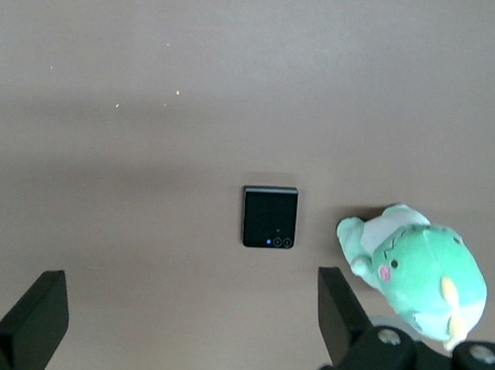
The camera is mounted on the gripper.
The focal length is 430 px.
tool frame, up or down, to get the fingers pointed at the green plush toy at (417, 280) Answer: down
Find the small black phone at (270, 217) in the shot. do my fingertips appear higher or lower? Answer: lower
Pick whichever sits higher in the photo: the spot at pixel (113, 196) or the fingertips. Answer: the spot at pixel (113, 196)
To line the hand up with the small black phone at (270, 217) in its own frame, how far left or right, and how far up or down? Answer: right 8.1 centimeters / down 11.5 centimeters
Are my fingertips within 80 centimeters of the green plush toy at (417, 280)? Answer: yes
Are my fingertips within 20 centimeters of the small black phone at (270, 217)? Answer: no
